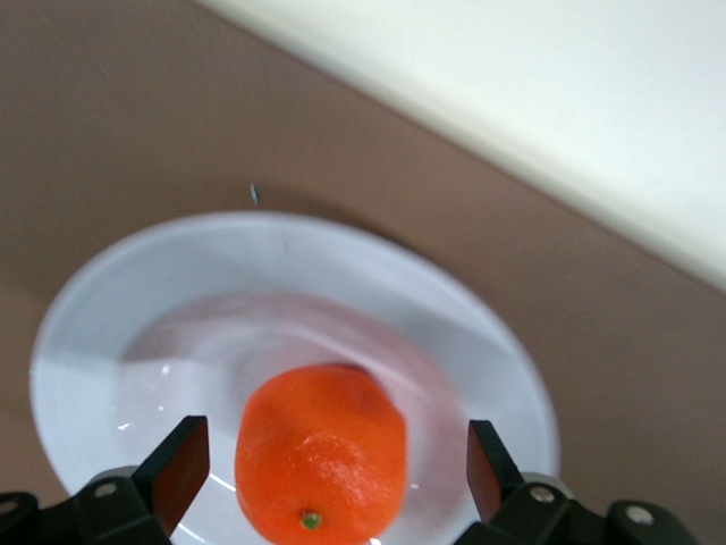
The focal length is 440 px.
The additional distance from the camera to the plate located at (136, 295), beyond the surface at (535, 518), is 77 mm.
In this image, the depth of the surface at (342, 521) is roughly 156 mm.
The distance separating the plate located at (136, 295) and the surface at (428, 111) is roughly 131 mm.
